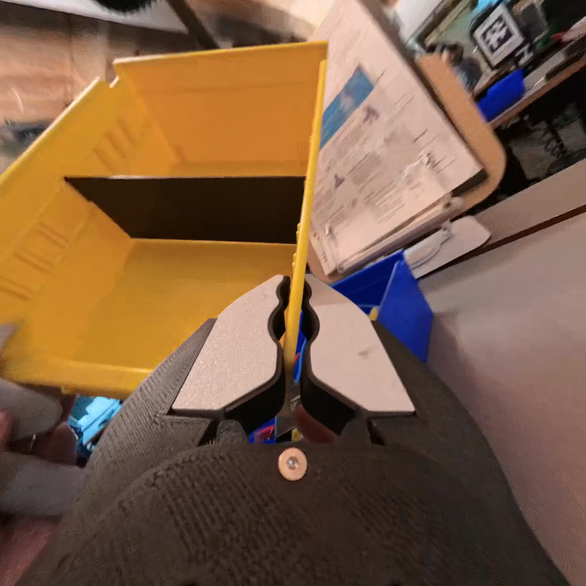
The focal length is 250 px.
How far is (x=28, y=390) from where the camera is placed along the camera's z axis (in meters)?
0.158

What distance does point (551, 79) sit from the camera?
1001 millimetres

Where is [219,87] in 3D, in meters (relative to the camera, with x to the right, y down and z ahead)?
(-0.072, -0.202, 0.241)

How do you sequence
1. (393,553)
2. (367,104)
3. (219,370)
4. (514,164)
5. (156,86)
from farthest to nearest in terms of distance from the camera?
(514,164) → (367,104) → (156,86) → (219,370) → (393,553)

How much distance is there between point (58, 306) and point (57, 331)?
21 mm

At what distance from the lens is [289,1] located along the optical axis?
2.793 meters

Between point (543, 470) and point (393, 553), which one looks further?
point (543, 470)

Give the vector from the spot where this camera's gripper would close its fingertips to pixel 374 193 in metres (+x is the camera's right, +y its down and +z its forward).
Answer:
(0.140, -0.162, 0.275)

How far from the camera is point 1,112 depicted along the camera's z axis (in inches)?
86.93

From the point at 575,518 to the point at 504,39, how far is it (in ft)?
8.533

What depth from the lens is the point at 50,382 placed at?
0.150 metres

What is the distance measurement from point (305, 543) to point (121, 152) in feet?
1.041

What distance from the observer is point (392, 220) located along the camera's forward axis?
40.2 cm

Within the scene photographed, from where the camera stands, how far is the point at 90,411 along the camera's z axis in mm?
3025

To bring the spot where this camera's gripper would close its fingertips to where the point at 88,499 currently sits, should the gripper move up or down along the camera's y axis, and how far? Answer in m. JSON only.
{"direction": "down", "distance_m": 0.049}

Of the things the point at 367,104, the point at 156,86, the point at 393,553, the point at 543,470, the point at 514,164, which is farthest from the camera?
the point at 514,164

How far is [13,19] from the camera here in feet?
6.057

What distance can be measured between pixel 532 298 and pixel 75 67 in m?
3.745

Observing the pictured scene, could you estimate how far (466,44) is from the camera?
14.039ft

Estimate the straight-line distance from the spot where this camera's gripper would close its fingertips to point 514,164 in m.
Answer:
2.003

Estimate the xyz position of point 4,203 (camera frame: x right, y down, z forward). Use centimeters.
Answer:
(-19.2, -6.0, 16.3)

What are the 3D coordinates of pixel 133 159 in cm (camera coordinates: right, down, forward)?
(-16.5, -13.7, 25.3)

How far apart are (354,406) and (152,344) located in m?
0.186

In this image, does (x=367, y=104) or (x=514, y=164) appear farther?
(x=514, y=164)

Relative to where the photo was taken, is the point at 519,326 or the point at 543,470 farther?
the point at 519,326

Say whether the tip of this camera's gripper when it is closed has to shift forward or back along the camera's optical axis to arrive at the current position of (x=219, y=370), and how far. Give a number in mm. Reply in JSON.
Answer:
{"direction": "back", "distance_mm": 70}

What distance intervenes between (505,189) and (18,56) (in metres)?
3.862
